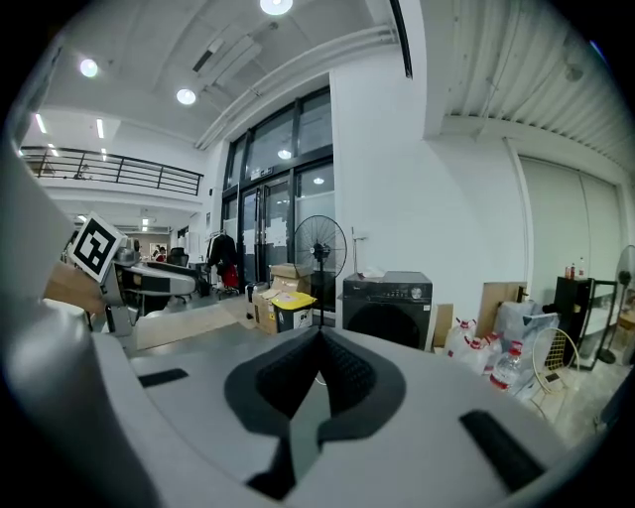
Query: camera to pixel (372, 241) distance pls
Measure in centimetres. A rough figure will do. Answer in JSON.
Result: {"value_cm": 170}
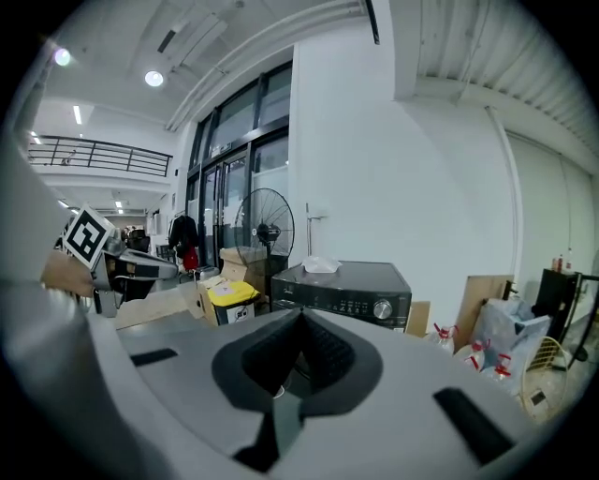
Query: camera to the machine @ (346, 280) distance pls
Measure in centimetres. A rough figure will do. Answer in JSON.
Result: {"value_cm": 59}
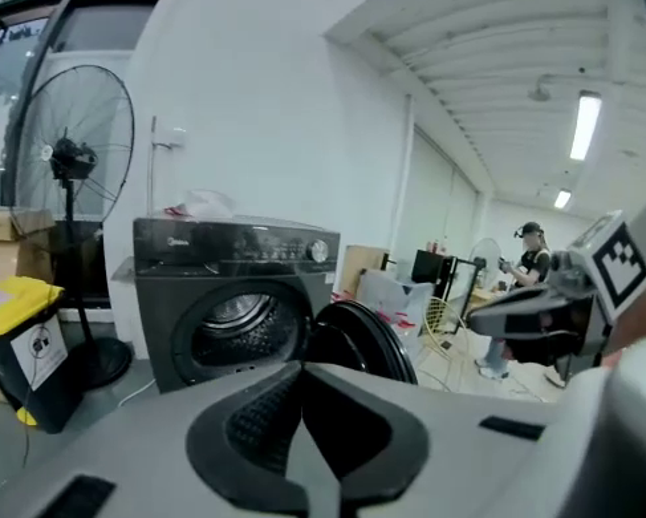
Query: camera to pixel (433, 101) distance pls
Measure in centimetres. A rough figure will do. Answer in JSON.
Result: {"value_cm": 197}
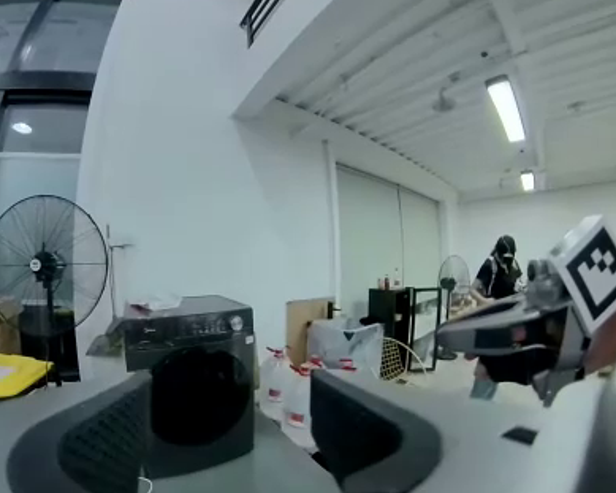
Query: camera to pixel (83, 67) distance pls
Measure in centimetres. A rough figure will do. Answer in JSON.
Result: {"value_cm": 130}
